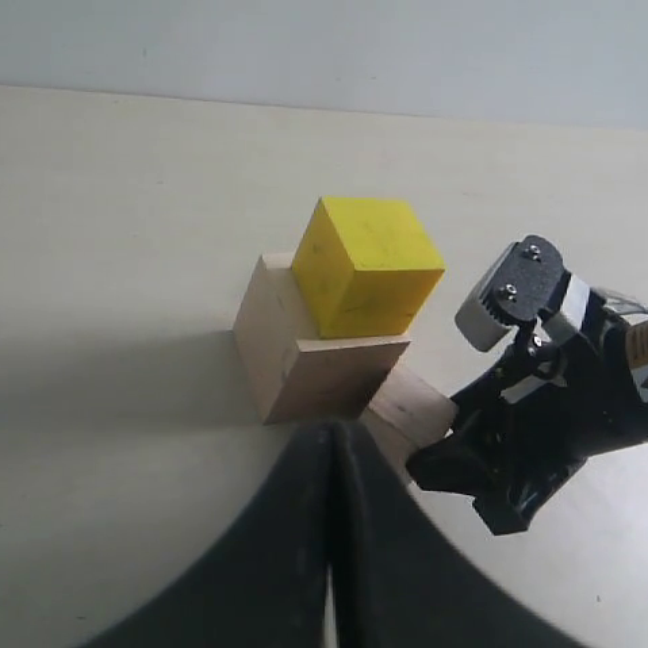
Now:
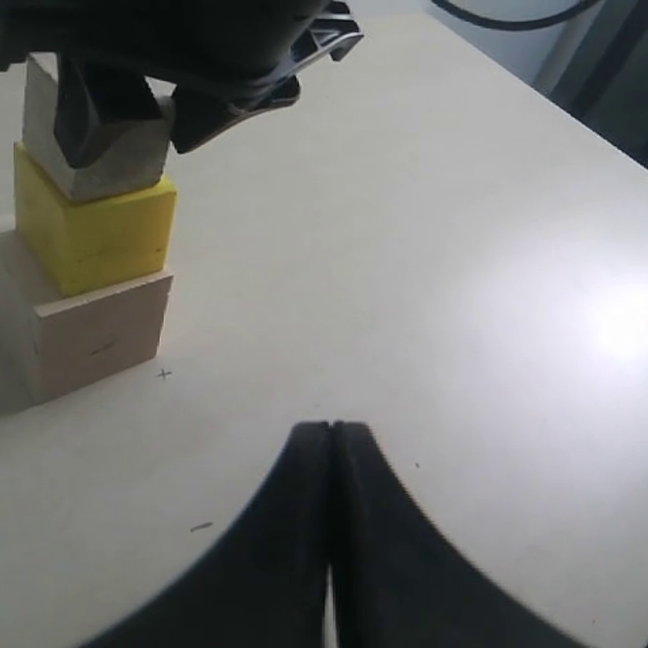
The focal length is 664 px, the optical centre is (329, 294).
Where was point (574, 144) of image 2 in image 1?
out of view
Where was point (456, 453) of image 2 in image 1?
[642, 597]
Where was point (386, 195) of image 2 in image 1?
hidden
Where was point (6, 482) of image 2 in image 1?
[226, 488]
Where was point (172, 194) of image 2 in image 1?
[441, 271]
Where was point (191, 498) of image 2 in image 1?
hidden
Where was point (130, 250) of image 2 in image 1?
[387, 311]
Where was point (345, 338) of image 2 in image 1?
hidden
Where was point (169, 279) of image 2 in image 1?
[406, 344]
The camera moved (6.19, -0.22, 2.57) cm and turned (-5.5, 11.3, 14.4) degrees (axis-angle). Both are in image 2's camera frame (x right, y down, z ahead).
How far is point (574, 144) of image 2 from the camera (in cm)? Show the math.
Same point in image 1: out of view, so can't triangulate
Depth by eye ≈ 86.1 cm
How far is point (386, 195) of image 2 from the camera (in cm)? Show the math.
Same point in image 1: hidden, so can't triangulate
Depth by eye ≈ 65.5 cm
